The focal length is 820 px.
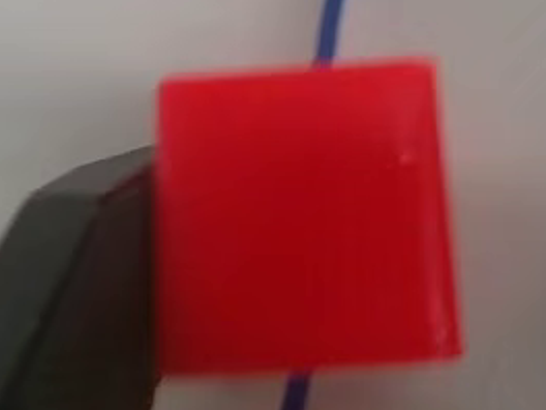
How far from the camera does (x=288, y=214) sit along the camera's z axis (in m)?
0.084

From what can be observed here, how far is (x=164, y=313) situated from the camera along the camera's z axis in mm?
86

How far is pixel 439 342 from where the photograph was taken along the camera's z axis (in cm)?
8.3

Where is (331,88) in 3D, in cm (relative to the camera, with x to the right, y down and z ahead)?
(0.6, -1.2, 8.4)

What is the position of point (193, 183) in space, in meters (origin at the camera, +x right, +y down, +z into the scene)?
(-0.008, -0.002, 0.086)

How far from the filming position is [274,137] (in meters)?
0.084

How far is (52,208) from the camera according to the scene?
0.079m

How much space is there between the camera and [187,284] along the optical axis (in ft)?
0.281

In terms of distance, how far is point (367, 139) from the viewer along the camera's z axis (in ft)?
0.274

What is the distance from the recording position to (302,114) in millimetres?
84

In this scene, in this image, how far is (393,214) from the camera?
83mm

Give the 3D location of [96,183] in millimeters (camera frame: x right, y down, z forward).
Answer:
(-18, -2, 85)
